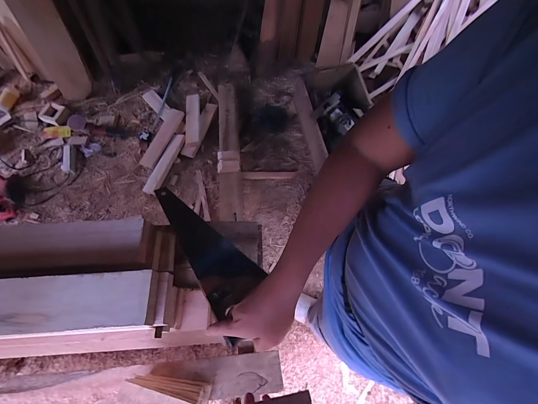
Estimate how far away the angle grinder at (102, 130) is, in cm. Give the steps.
Opposite edges: (68, 117), (132, 136)
True size: about 40.4 cm
Size in the image = sqrt((132 - 68)^2 + (136 - 117)^2) = 67 px
Focal length: about 260 px
Depth = focal length * true size / size in the image = 260 * 40.4 / 67 = 156.8 cm
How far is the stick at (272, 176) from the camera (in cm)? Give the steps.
Opposite edges: (241, 176), (295, 175)
True size: about 31.7 cm
Size in the image = sqrt((295 - 241)^2 + (176 - 175)^2) = 54 px
Depth = focal length * true size / size in the image = 260 * 31.7 / 54 = 152.6 cm
